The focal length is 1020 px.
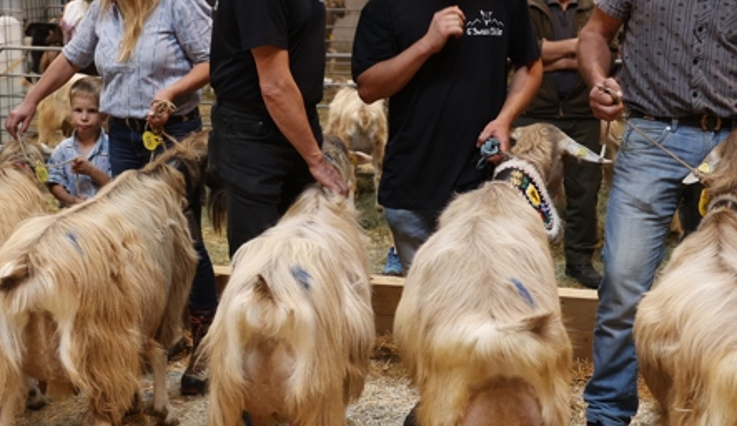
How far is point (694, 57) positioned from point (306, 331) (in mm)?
1704

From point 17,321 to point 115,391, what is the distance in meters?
0.46

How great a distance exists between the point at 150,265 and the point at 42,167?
39.9 inches

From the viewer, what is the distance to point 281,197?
13.0ft

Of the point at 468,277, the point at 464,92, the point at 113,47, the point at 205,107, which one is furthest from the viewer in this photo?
the point at 205,107

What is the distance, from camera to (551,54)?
19.0ft

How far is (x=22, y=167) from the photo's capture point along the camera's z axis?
14.5 ft

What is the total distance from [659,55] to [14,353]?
2.53 meters

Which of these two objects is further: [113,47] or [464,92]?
[113,47]

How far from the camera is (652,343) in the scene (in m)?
3.33

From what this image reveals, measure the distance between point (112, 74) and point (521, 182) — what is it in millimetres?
1979

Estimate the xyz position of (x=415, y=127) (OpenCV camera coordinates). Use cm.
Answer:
(17, -33, 389)

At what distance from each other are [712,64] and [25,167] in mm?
2849

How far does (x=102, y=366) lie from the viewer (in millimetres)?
3632

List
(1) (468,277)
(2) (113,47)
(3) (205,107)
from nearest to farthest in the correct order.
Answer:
(1) (468,277), (2) (113,47), (3) (205,107)

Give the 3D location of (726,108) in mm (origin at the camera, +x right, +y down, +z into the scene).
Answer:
(1258, -374, 3719)

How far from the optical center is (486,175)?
13.1ft

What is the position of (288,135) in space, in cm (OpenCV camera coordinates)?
(-29, -28, 363)

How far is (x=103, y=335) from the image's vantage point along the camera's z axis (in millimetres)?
3633

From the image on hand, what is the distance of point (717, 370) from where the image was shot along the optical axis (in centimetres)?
290

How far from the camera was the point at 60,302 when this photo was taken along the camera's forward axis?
3.47m

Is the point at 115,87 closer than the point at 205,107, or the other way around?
the point at 115,87

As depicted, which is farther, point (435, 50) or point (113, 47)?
point (113, 47)
